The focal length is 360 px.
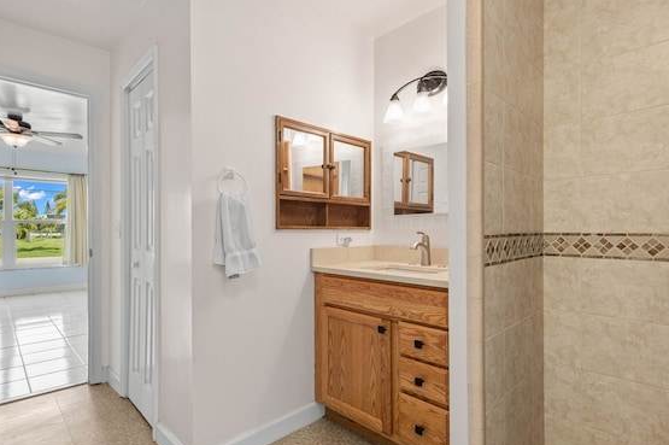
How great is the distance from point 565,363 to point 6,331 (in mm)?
5353

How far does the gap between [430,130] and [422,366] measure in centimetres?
146

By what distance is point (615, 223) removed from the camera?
1.52 metres

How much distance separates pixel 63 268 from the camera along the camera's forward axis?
269 inches

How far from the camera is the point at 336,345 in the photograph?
2034 millimetres

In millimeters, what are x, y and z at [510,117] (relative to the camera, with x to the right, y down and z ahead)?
(689, -408, 1402)

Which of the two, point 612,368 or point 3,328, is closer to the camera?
point 612,368

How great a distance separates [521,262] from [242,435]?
1584mm

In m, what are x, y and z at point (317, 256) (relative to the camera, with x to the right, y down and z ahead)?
(-0.10, 0.21, 2.21)

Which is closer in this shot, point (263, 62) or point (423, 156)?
point (263, 62)

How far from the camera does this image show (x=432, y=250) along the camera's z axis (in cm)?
226

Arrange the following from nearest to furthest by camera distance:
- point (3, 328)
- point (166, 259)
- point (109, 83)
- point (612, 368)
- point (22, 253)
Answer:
point (612, 368), point (166, 259), point (109, 83), point (3, 328), point (22, 253)

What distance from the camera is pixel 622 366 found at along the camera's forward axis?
58.3 inches

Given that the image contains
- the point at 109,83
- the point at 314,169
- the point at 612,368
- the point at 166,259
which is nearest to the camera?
the point at 612,368

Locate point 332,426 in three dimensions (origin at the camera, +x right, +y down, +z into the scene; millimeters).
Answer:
(-13, 1204, 2071)

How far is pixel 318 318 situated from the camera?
2.15 m

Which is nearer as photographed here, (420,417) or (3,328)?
(420,417)

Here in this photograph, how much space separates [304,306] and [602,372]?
1496mm

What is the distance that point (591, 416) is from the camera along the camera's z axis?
1.55 metres

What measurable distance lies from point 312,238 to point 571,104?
1.49 meters

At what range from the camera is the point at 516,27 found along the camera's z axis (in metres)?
1.47

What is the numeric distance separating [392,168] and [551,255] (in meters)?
1.19

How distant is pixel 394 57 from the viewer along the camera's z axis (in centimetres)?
256
